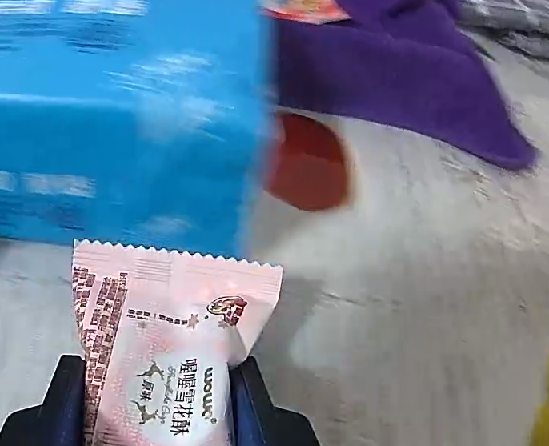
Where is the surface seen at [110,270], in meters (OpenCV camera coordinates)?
(-0.041, 0.012, 0.119)

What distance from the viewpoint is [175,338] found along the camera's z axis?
0.357ft

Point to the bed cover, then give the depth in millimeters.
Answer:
(429, 261), 170 millimeters

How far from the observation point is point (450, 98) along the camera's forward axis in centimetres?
20.1

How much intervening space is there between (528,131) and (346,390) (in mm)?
184

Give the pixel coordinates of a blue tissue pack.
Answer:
(37, 117)

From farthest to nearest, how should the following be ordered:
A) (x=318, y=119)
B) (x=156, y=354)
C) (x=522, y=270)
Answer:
(x=318, y=119) > (x=522, y=270) > (x=156, y=354)

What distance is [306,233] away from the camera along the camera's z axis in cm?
16.7

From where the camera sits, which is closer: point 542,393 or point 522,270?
point 542,393

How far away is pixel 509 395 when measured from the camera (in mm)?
142

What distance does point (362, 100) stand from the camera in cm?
20.6

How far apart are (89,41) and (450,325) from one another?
14.0 centimetres

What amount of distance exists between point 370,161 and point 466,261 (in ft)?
0.181

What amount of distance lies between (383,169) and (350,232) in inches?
1.52

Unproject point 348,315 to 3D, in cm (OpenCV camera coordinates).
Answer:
(2.4, 2.8, 15.0)

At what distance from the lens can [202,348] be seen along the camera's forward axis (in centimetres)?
10.8

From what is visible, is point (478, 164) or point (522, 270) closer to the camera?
point (522, 270)

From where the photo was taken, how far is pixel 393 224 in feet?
0.583

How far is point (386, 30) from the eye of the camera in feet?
0.811

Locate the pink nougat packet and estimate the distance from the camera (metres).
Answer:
[157, 389], 0.100 metres
